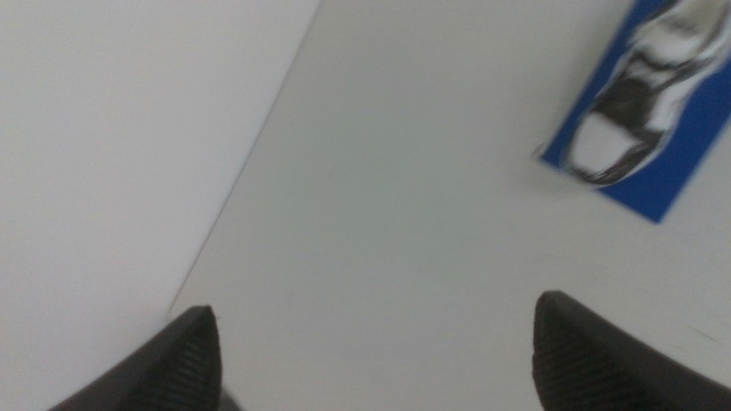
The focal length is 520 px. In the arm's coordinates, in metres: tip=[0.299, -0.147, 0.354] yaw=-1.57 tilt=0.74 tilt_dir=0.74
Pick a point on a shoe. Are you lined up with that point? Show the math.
Shoe: pixel (676, 53)
Going straight down, the gripper lands at: (601, 298)
Error right in the picture ≈ 0.066 m
Error up in the picture ≈ 0.147 m
Picture right, in the arm's axes = (cos(yaw), sin(yaw)) = (cos(-1.57), sin(-1.57)) = (0.001, -1.000)
Picture up, in the arm's axes = (-sin(yaw), cos(yaw)) = (1.000, 0.001)
Move = error right × picture right + error up × picture up = 0.066 × (0.001, -1.000) + 0.147 × (1.000, 0.001) = (0.147, -0.066) m
Goal = tip + move = (0.299, -0.147) + (0.147, -0.066) = (0.446, -0.213) m
Distance to move = √(0.147² + (-0.066)²) = 0.161 m
Lined up (within 0.02 m)? 0.161 ≥ 0.02, so no
